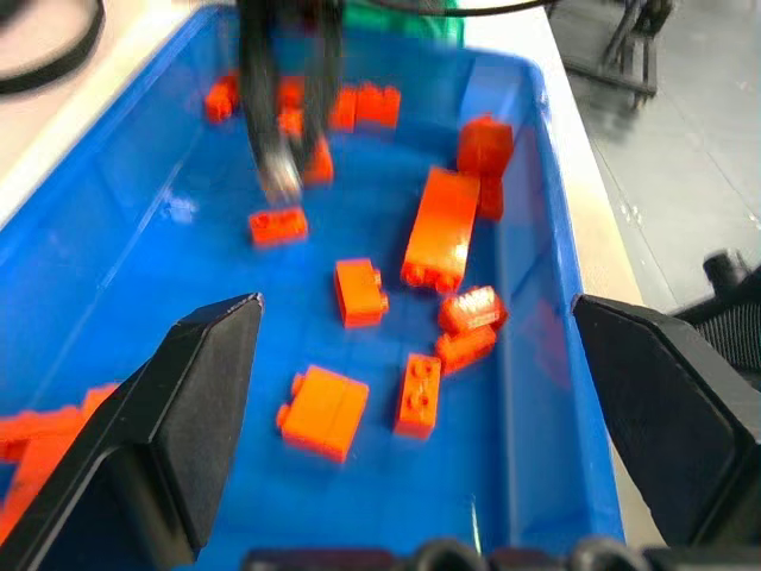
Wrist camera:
Depth estimate for the orange block near 440,238, please. [cm] Leave out the unit. 24.0
What would you say the width of the orange block near 440,238 is? [cm] Leave out the unit. 2.9
